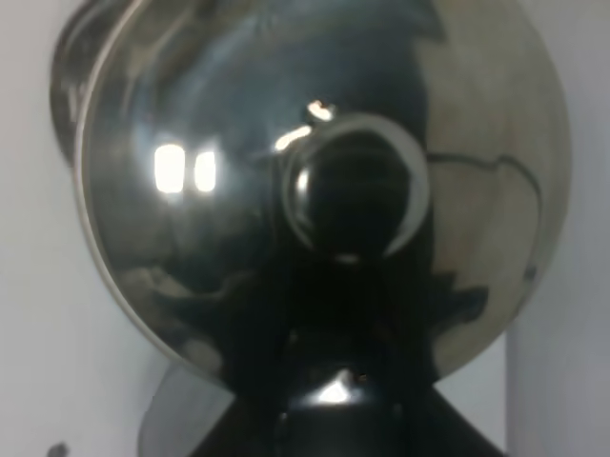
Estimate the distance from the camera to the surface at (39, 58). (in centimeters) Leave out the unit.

21.4

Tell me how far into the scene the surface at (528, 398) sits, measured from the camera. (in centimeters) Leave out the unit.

40.3

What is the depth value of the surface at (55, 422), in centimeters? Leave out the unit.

23.7

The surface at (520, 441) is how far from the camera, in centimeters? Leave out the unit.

41.0

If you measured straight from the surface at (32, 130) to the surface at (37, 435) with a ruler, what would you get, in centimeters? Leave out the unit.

12.0

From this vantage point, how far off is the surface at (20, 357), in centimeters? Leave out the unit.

22.7

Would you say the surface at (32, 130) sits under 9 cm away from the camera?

No

